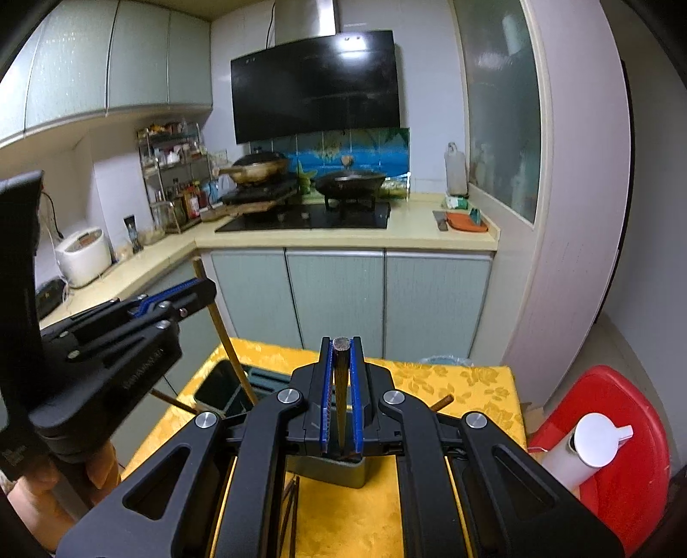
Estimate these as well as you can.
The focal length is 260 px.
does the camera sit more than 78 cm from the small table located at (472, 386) no
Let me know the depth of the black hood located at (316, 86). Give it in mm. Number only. 986
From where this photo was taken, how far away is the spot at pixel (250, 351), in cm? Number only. 56.8
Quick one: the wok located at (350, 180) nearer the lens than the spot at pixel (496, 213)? no
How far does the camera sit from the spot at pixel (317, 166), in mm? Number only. 1314
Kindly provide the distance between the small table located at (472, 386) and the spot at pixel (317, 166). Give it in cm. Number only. 125.8
